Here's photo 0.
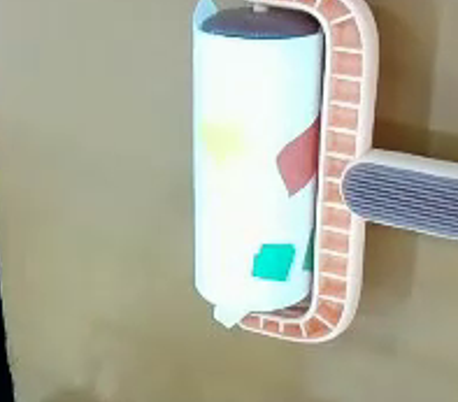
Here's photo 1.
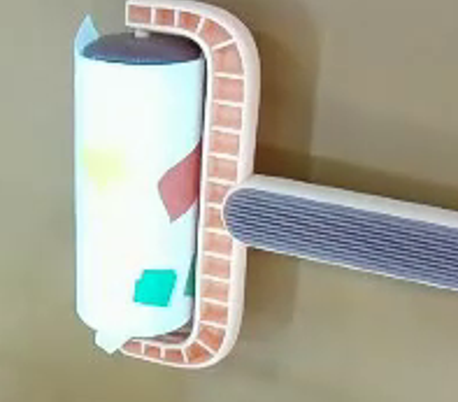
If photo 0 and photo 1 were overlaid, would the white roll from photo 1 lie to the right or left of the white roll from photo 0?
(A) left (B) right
A
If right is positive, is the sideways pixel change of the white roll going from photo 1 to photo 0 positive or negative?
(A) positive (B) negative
A
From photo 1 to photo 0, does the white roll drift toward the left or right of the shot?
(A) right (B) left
A
